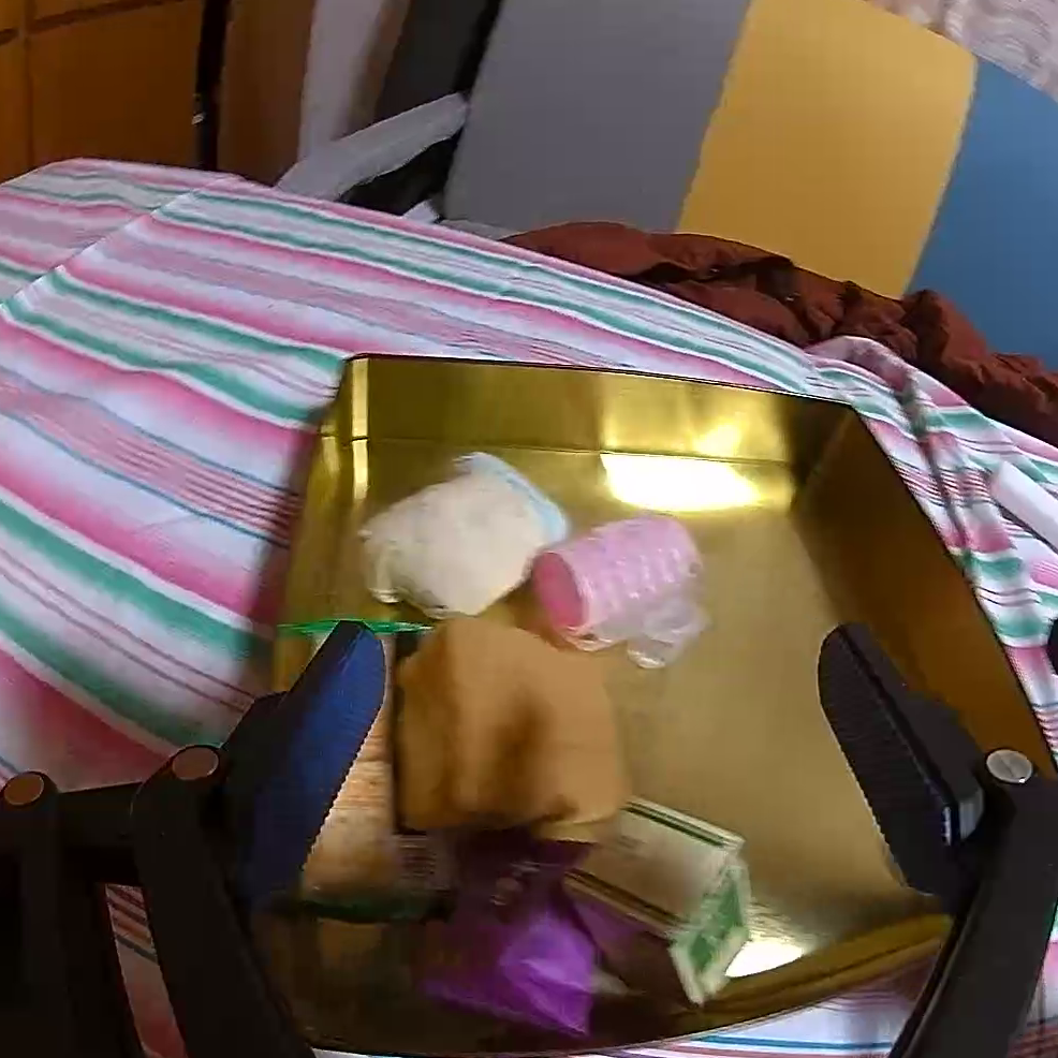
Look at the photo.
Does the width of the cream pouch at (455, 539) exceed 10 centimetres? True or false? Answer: false
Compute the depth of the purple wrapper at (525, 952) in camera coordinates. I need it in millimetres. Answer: 119
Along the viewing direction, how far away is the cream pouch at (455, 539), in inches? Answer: 9.2
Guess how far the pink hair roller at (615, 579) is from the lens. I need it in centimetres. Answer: 24.3
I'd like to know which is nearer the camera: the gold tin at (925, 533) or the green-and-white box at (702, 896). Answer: green-and-white box
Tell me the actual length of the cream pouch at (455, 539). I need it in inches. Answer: 3.0
